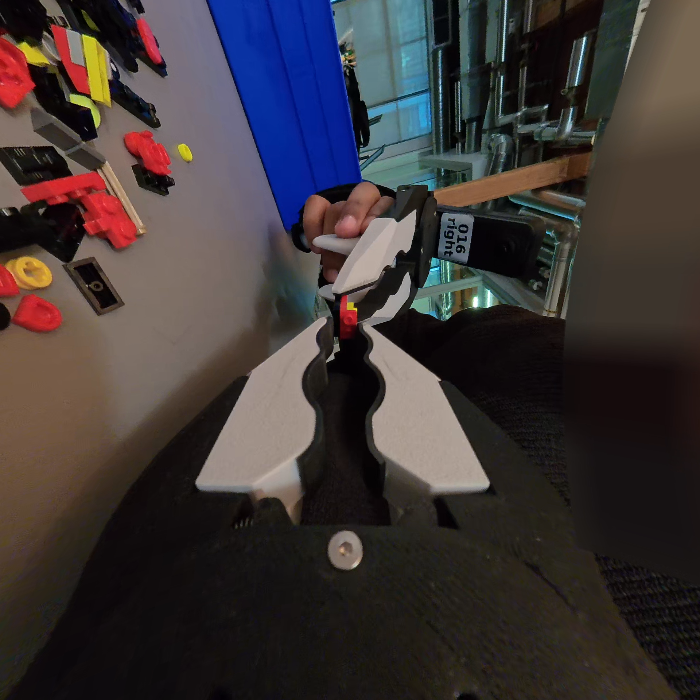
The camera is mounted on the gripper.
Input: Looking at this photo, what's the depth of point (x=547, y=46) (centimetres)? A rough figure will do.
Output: Roughly 292cm.
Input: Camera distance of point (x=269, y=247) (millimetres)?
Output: Roughly 281mm.
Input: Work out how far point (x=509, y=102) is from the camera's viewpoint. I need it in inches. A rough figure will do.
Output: Roughly 139in.
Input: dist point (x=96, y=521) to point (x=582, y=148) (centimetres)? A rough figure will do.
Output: Roughly 378cm.
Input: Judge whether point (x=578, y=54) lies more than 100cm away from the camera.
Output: Yes.
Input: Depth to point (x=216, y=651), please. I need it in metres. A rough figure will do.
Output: Roughly 0.04m.
